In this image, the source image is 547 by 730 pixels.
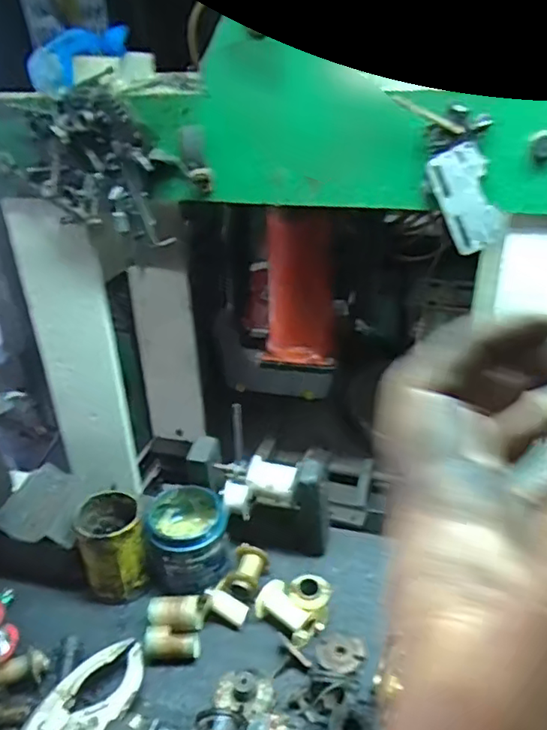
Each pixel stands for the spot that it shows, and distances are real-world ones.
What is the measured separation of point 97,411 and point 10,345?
4.691 ft

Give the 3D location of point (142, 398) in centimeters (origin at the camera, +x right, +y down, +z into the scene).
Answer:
(-28.4, 7.3, 130.0)

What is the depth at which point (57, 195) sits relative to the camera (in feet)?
2.486

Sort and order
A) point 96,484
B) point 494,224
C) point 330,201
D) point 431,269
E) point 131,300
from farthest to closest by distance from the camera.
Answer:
point 131,300 > point 431,269 > point 96,484 > point 330,201 > point 494,224

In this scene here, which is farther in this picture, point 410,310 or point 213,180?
point 410,310

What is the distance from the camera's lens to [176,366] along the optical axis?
1315 mm

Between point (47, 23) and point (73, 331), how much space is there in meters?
1.515

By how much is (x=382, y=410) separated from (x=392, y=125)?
540 mm

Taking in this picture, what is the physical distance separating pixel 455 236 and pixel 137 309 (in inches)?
28.76

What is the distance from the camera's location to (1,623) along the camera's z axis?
640 millimetres

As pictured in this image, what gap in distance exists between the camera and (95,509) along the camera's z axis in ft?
2.331

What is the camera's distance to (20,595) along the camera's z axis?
0.718m

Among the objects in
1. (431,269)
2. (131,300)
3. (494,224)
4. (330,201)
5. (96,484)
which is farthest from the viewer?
(131,300)

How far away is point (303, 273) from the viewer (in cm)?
90.7

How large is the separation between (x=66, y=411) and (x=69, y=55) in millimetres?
510

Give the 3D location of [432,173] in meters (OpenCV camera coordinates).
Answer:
(0.165, -0.198, 0.628)

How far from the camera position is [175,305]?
4.076 ft

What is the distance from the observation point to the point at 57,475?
0.766 m

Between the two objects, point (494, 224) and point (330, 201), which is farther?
point (330, 201)

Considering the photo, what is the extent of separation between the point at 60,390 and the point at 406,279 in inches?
24.73

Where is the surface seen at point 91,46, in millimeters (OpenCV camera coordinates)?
(-239, -416, 798)

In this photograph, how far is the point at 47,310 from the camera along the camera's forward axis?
2.847ft

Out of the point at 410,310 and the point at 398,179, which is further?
the point at 410,310
